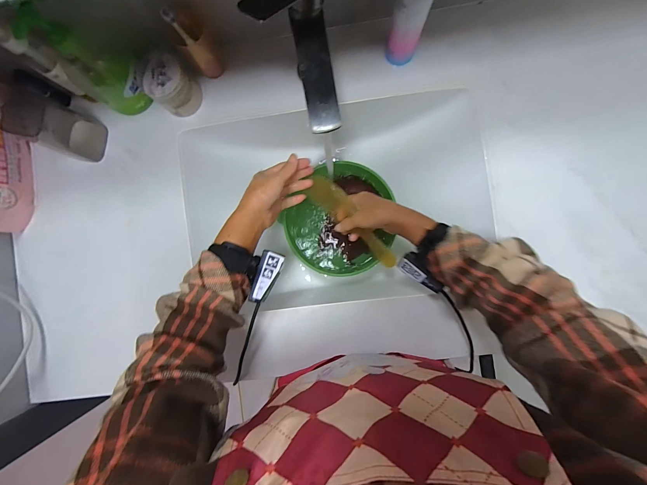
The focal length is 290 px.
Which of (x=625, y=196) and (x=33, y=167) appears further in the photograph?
(x=33, y=167)

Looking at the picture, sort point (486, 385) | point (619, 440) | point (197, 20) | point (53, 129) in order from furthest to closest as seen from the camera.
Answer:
1. point (53, 129)
2. point (197, 20)
3. point (486, 385)
4. point (619, 440)

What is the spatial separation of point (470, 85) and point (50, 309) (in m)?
0.76

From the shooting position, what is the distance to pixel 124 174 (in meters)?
0.47

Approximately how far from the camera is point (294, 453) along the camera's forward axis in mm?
185

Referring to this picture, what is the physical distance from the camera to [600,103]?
416mm

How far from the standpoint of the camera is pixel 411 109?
0.50 meters

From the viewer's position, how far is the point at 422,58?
45.4cm

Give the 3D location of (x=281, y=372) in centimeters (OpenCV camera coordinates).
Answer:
(-6.6, 20.6, 45.4)

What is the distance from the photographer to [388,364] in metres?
0.28

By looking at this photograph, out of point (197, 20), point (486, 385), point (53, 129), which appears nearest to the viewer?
point (486, 385)

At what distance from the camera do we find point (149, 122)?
18.52 inches

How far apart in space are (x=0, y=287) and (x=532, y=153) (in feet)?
2.79

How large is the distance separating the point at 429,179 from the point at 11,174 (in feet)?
2.22

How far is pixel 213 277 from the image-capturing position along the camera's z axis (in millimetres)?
328

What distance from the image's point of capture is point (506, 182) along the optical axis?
43.3 centimetres

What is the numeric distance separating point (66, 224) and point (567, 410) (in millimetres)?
673

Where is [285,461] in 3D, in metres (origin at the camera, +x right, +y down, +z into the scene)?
(-0.024, 0.140, 0.183)

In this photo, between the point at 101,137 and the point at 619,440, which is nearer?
the point at 619,440

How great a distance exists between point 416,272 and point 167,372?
31.9 centimetres

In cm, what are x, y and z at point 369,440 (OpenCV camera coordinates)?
(2.8, 12.4, 17.9)

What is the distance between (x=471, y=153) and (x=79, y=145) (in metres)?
0.63

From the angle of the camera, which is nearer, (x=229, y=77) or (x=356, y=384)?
(x=356, y=384)
